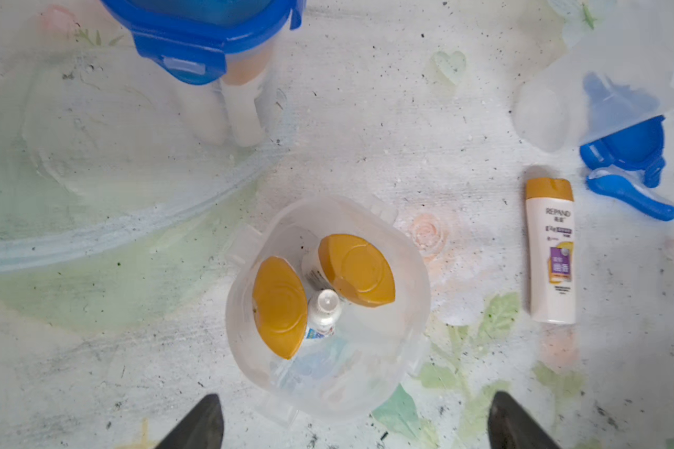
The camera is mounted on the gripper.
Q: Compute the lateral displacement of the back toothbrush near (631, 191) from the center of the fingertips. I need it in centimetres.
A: 26.7 right
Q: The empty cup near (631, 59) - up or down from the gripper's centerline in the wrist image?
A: up
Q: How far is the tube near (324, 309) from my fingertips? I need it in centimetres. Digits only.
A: 8.0
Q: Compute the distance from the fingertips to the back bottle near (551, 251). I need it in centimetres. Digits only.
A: 26.2
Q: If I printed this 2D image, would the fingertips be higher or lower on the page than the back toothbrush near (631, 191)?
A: Lower
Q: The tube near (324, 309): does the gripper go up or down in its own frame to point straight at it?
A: down
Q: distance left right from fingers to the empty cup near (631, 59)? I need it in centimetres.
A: 17.8 right
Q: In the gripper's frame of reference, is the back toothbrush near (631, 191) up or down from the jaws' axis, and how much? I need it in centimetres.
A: 4.8 down
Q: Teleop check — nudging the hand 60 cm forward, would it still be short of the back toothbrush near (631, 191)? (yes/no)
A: No
